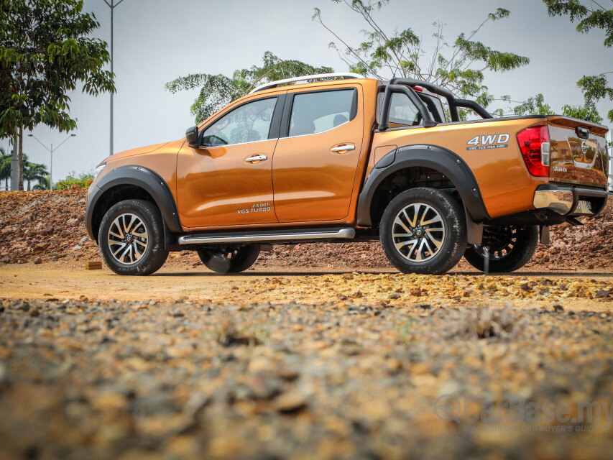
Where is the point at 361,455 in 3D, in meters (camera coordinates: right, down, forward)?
(0.14, 0.56, 1.53)

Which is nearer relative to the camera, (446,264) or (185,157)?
(446,264)

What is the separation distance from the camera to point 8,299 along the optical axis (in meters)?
5.00

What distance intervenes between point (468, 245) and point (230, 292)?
2.68 meters

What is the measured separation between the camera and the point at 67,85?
17.8 meters

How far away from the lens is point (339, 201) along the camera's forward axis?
6848mm

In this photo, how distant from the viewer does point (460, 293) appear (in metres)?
5.28

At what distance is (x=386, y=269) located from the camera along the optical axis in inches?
390

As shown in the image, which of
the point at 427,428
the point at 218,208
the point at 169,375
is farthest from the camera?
the point at 218,208

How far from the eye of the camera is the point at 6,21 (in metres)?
17.2

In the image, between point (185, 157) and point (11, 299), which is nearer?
point (11, 299)

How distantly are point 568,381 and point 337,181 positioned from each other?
191 inches

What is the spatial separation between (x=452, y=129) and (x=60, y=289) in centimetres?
440

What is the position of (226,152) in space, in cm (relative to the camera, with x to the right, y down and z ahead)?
(-99, -96, 760)

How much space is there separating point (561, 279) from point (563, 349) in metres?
3.91

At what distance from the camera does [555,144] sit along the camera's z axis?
19.4 feet

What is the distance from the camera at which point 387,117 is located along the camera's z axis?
22.2 ft

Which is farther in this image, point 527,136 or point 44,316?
point 527,136

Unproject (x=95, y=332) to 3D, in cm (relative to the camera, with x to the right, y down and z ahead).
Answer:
(-107, 52, 317)

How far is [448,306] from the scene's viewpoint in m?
4.57

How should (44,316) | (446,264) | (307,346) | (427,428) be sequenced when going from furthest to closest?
(446,264), (44,316), (307,346), (427,428)

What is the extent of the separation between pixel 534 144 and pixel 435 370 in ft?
13.4

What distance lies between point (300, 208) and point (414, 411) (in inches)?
208
